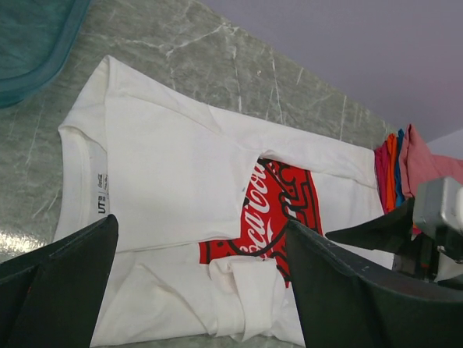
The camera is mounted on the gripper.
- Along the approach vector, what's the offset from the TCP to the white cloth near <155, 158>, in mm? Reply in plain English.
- Along the gripper's pointing direction, the white cloth near <155, 158> lies ahead of the fingertips by 209 mm.
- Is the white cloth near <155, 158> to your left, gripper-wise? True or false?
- true
